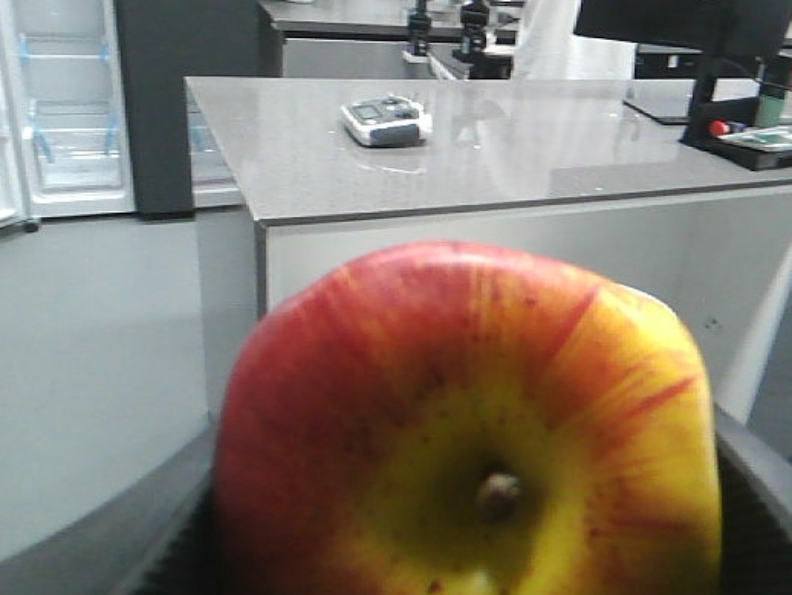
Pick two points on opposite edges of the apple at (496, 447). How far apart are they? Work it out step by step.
True size ≈ 6.0 cm
Opposite edges: (217, 447), (713, 447)
Size in the image = 713 - 217 = 496 px
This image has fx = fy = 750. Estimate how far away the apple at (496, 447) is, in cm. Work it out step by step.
Depth = focal length · true size / size in the image = 750 · 6.0 / 496 = 9.1 cm
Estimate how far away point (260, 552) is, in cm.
8.9
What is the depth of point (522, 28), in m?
2.445
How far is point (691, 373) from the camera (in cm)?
9.4
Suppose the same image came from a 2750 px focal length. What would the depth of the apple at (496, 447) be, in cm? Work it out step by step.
Depth = focal length · true size / size in the image = 2750 · 6.0 / 496 = 33.3 cm
